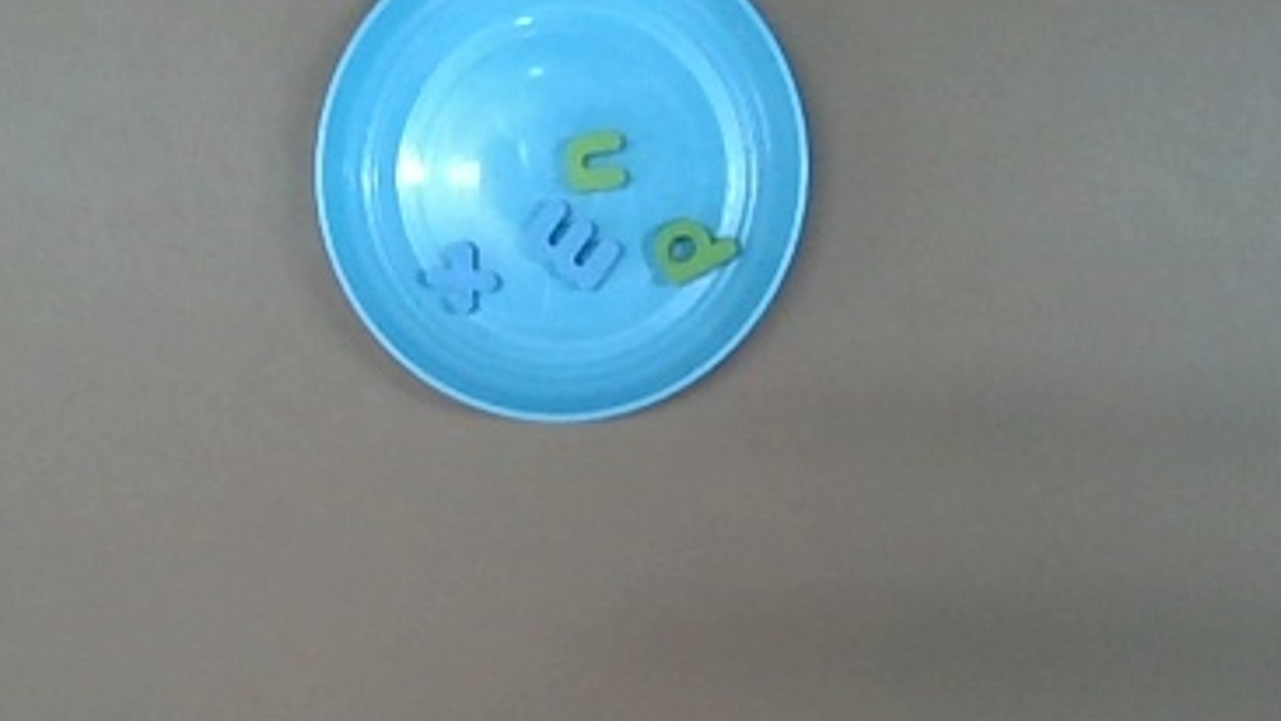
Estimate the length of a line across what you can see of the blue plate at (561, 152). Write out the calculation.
Real size ≈ 19.9 cm
Edge pixels: (316, 168), (806, 168)
Size in the image = 806 - 316 = 490 px
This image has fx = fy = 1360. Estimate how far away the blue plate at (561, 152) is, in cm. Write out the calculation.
Distance = focal length * real size / size in the image = 1360 * 19.9 / 490 = 55.2 cm
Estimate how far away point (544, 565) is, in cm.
60.7
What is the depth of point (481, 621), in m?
0.61
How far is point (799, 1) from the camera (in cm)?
55.7
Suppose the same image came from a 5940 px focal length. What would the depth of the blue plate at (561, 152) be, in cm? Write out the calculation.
Distance = focal length * real size / size in the image = 5940 * 19.9 / 490 = 241.2 cm
